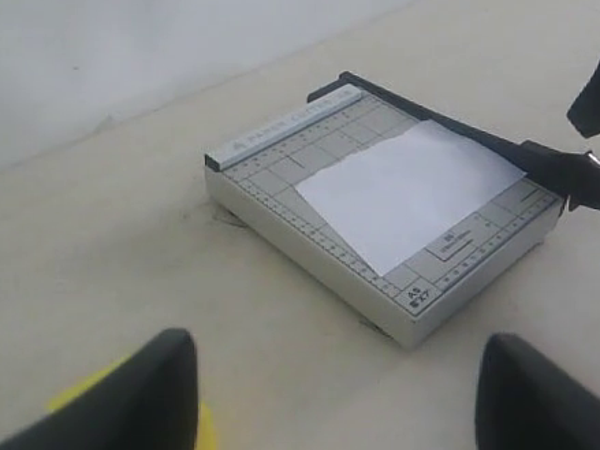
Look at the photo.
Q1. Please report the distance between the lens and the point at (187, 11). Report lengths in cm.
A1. The camera is 62.2 cm from the point at (187, 11).

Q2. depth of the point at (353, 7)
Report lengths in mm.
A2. The point at (353, 7) sits about 764 mm away.

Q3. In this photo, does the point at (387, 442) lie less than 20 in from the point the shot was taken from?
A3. yes

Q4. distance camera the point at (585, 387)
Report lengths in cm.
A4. Depth: 9.0 cm.

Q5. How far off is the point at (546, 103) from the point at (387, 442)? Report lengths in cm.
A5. approx 41.5 cm

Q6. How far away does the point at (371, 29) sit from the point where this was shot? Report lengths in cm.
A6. Maybe 78.3 cm.

